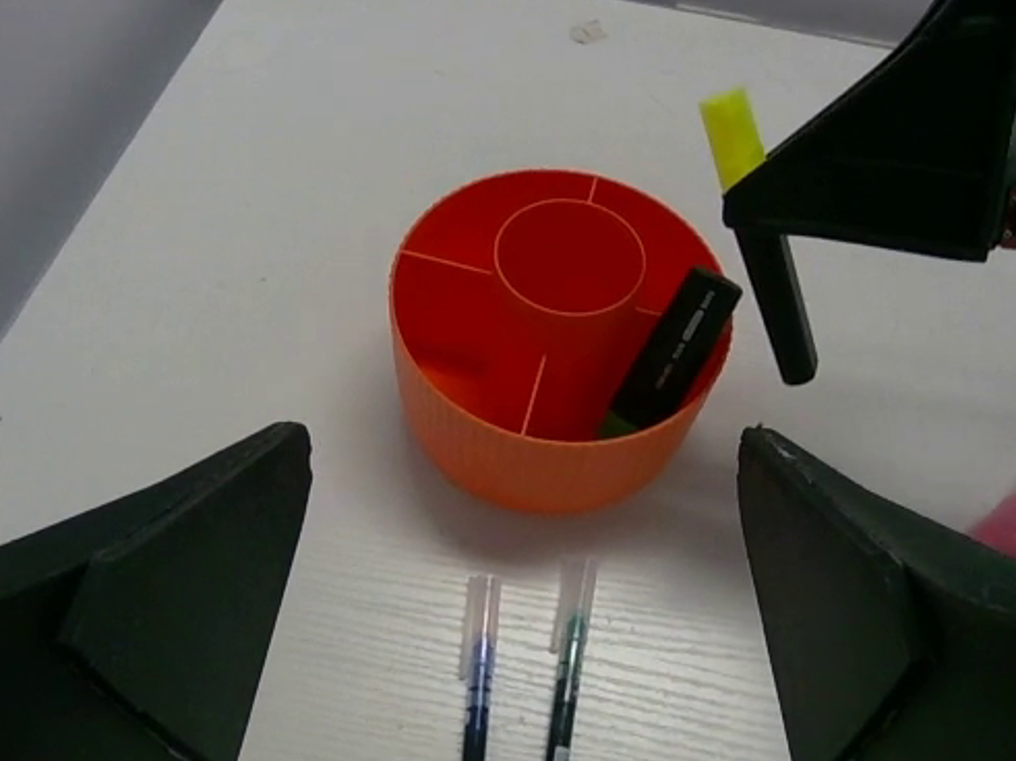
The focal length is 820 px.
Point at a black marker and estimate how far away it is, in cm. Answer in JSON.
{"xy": [669, 364], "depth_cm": 33.8}
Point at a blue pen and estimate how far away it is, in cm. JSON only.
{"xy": [485, 590], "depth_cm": 36.8}
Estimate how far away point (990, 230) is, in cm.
22.9
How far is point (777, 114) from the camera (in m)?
0.582
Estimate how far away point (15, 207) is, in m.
0.465
